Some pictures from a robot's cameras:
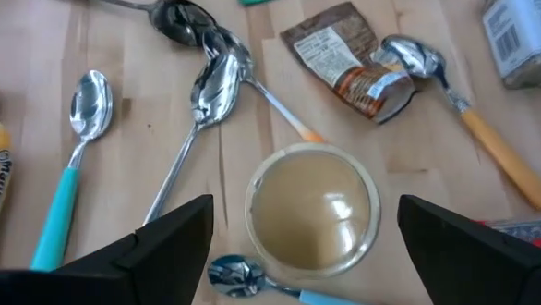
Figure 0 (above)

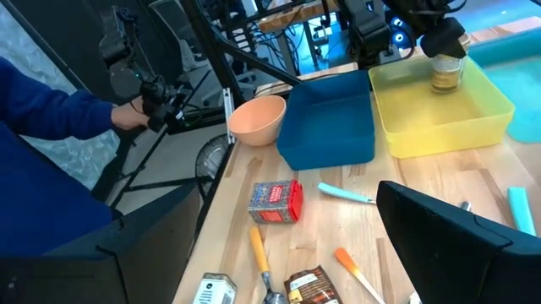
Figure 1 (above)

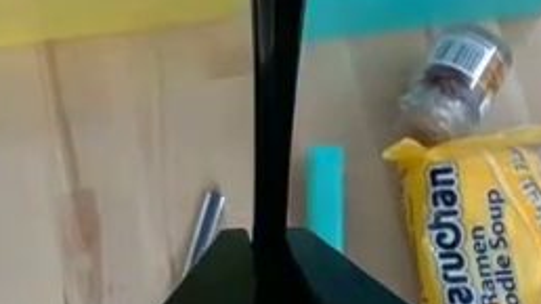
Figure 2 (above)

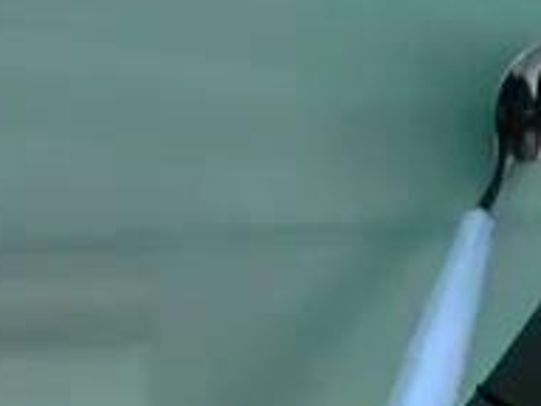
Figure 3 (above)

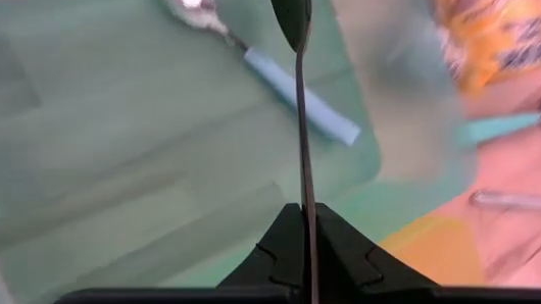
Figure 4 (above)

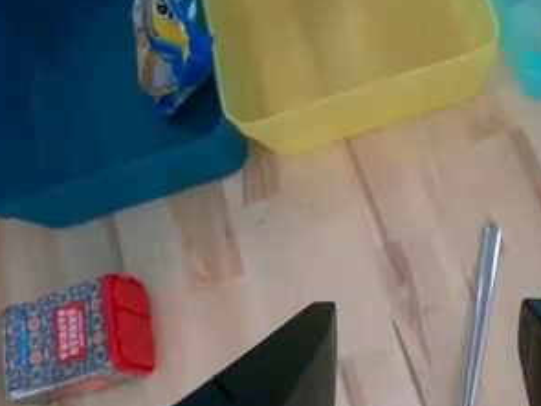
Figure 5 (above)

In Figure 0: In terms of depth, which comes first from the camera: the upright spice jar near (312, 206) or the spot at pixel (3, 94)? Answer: the upright spice jar near (312, 206)
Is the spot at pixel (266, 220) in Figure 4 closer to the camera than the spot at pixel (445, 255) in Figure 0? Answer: no
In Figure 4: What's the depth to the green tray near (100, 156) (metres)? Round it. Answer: around 0.18 m
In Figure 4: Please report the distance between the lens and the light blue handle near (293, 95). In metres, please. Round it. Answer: around 0.21 m
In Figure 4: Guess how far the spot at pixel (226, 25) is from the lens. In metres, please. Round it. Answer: around 0.21 m
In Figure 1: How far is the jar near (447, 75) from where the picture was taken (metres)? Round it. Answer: around 0.54 m
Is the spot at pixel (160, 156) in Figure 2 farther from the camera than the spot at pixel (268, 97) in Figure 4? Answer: yes
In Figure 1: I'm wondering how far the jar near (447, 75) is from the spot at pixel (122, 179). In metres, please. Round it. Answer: around 2.67 m
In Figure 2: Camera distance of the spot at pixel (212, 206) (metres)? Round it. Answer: around 0.35 m
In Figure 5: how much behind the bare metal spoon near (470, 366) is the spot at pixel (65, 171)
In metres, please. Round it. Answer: around 0.16 m
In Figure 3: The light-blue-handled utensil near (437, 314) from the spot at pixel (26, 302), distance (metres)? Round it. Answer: around 0.09 m
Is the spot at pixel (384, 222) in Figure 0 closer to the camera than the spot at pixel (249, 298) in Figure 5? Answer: yes
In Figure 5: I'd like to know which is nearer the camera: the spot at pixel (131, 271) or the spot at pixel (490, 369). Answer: the spot at pixel (490, 369)
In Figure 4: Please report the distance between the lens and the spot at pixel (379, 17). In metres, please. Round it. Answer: around 0.25 m
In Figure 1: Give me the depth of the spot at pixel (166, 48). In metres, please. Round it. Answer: around 3.39 m
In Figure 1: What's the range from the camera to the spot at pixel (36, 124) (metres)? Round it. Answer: around 0.55 m
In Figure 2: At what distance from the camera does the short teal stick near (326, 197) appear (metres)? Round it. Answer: around 0.35 m
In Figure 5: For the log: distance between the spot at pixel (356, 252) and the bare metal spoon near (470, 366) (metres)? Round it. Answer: around 0.11 m
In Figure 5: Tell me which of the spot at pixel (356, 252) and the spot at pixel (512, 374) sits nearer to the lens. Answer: the spot at pixel (512, 374)
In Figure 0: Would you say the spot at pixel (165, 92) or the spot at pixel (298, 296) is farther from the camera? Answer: the spot at pixel (165, 92)
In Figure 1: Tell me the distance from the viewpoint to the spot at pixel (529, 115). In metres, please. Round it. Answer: around 0.46 m
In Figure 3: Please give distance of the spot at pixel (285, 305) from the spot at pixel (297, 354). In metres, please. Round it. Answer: around 0.01 m
